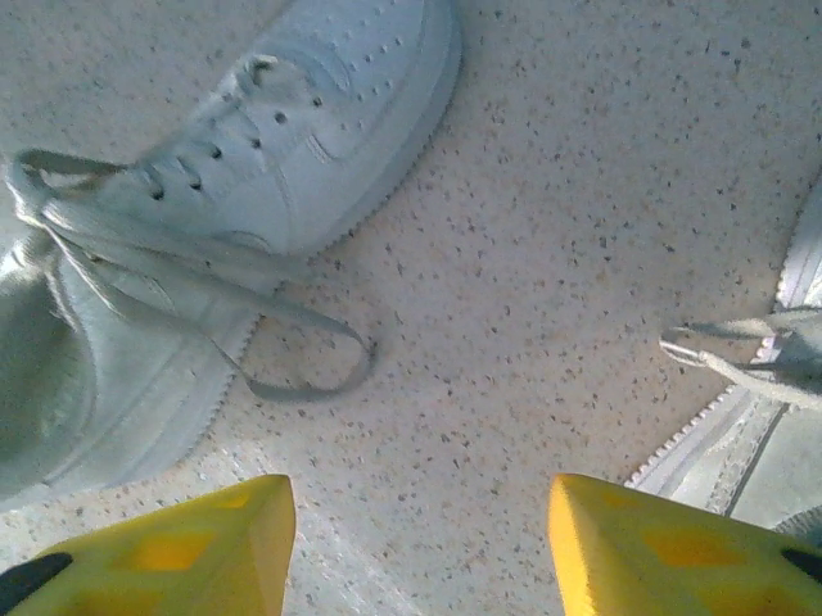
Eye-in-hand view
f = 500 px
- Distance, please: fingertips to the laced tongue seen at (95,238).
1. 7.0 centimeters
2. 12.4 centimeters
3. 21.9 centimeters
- 2
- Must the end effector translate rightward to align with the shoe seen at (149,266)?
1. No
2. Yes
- 1
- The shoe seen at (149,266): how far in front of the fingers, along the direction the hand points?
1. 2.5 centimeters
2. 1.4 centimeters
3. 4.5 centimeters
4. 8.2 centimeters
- 4
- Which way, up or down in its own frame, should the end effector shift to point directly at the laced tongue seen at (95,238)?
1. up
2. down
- 1
